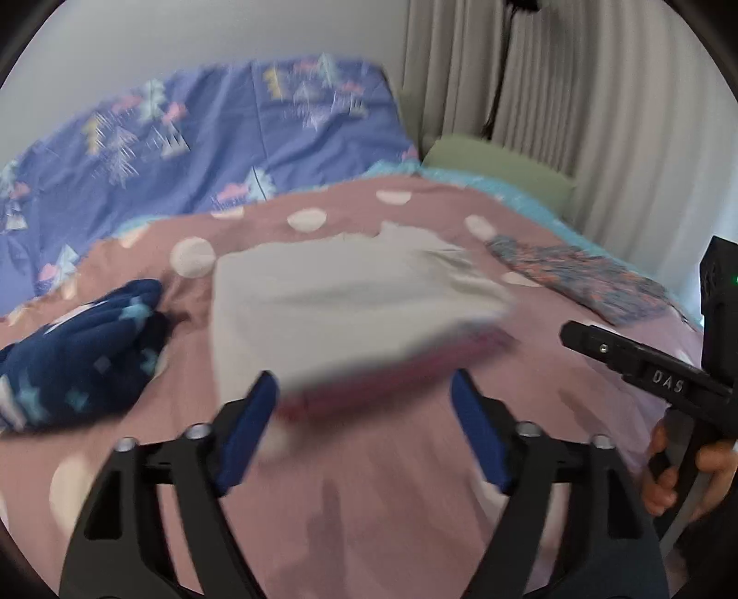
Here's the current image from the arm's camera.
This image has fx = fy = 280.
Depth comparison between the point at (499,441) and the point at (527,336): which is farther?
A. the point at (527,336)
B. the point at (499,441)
A

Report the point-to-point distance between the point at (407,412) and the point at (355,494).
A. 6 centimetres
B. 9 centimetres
A

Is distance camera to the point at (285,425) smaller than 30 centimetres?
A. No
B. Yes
B

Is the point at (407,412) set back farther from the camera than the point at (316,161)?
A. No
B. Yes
A

